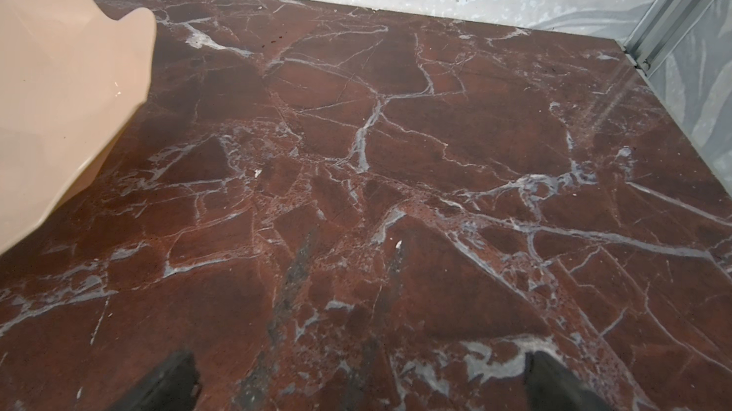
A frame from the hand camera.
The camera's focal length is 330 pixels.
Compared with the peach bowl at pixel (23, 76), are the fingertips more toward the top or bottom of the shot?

bottom

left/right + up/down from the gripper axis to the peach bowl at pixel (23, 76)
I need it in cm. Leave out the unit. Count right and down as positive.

[-23.3, -4.2]

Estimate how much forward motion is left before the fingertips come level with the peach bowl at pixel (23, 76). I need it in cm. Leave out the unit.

17.0

